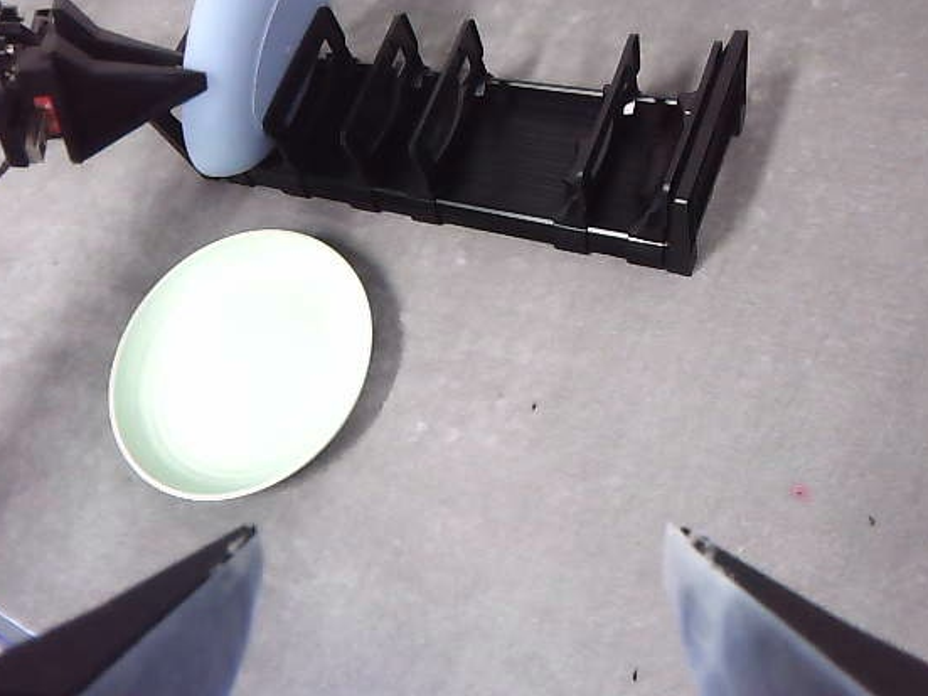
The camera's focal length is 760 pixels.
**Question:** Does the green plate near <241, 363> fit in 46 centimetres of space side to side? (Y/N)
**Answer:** Y

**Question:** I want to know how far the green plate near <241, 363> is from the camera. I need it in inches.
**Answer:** 21.7

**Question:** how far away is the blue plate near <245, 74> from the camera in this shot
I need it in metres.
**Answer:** 0.472

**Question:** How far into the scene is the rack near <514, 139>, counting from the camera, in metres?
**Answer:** 0.541

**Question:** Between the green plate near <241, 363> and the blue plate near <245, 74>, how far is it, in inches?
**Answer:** 7.6

